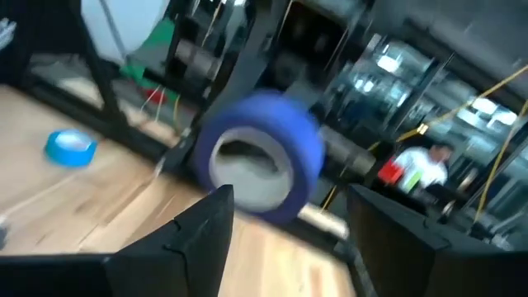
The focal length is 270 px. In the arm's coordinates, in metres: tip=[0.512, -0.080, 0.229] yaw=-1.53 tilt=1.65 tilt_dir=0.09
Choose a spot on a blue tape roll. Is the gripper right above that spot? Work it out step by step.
Blue tape roll: pixel (70, 148)
Where the gripper would land: below the picture
Error right in the picture: about -0.234 m
Error up in the picture: about 0.275 m
Picture right, in the arm's axes = (cos(yaw), sin(yaw)) = (cos(-1.53), sin(-1.53)) = (0.041, -0.999)
Picture up, in the arm's axes = (-sin(yaw), cos(yaw)) = (0.999, 0.041)
Move = error right * picture right + error up * picture up = -0.234 * (0.041, -0.999) + 0.275 * (0.999, 0.041) = (0.265, 0.245) m
Target = tip + move = (0.512, -0.080) + (0.265, 0.245) = (0.777, 0.165) m
Distance to move = sqrt(0.265^2 + 0.245^2) = 0.361 m
Lined up (within 0.02 m)? 0.361 >= 0.02, so no
